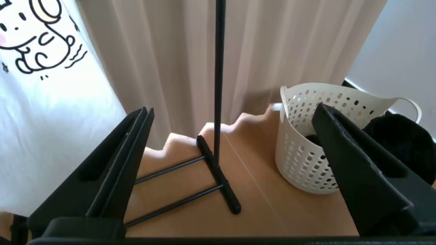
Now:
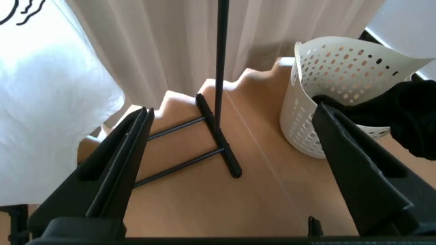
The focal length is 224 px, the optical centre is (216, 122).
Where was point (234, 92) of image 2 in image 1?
[232, 135]
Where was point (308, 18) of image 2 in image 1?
[293, 70]
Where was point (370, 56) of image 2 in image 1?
[348, 98]
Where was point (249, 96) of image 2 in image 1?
[245, 138]
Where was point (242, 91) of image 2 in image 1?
[239, 133]
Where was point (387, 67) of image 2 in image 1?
[364, 107]
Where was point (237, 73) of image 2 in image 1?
[233, 116]
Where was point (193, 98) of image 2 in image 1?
[194, 139]
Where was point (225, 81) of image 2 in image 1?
[222, 123]
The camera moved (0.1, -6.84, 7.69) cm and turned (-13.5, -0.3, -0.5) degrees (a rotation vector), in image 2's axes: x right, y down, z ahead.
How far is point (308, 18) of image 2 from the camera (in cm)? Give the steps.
In image 1: (293, 70)
Lens distortion: small
Corrected for the turn = (293, 70) rotated by (13.5, 0.3, 0.5) degrees = (302, 11)
Parallax in y = 11 - 18 = -7 px, too small to triangulate
Depth by eye ≈ 96.9 cm
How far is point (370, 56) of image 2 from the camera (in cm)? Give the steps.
In image 1: (348, 98)
Lens distortion: small
Corrected for the turn = (348, 98) rotated by (13.5, 0.3, 0.5) degrees = (357, 43)
Parallax in x = 357 - 370 = -13 px
Pixels from centre = 357 - 216 = 141 px
Depth = (focal length × move right - pixels from centre × move ahead) / parallax = (224 × 0.1 - 141 × 7.69) / (-13) = (22.4 - 1084.29) / (-13) = -1061.89 / (-13) = 81.7 cm
